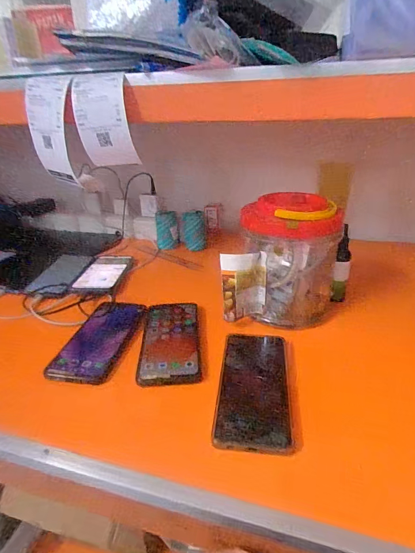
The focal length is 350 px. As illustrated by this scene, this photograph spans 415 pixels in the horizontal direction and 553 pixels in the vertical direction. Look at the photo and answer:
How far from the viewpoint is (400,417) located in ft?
1.59

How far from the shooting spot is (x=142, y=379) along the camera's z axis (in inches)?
16.05

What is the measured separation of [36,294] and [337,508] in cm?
56.2

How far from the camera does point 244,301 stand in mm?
496

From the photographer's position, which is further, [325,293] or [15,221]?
[15,221]

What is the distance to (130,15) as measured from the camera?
46.8cm

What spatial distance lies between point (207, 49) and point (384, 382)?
53.4 cm

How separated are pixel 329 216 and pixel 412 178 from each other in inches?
16.70

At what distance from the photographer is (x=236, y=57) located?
48.0 cm

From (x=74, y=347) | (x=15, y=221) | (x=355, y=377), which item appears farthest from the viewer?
(x=15, y=221)

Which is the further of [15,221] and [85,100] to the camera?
[15,221]

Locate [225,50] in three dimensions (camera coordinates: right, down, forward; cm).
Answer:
(2.4, -31.4, 48.2)

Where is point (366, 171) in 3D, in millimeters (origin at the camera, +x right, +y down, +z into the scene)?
(357, -236, 778)

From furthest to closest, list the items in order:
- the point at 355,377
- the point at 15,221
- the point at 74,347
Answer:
the point at 15,221 → the point at 355,377 → the point at 74,347

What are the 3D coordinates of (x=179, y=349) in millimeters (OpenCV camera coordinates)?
(-37, 96, 455)

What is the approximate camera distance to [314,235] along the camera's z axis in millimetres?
460

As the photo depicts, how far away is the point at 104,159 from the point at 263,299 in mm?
326

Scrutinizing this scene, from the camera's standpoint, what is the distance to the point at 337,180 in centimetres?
79.5

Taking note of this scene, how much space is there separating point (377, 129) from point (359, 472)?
0.65 metres

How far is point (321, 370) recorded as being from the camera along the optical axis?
1.651 feet

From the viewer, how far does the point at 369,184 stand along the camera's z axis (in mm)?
787

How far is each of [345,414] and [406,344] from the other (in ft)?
0.44

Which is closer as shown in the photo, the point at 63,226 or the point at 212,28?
the point at 212,28
